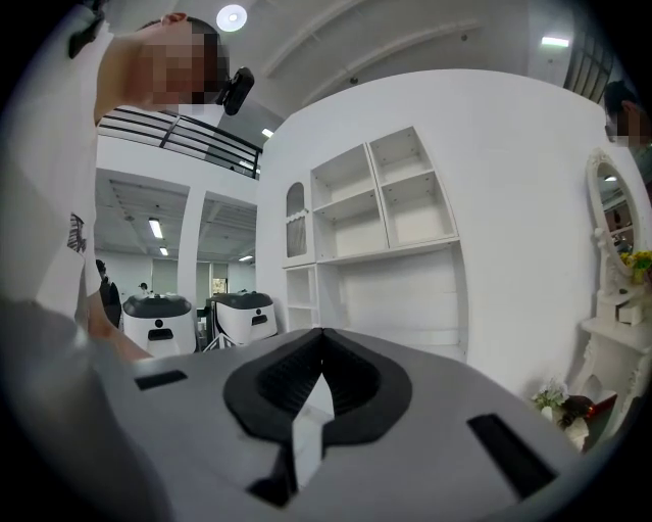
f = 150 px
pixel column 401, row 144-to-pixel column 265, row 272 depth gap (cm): 106
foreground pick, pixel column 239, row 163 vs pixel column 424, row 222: pixel column 424, row 222
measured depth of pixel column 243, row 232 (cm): 342
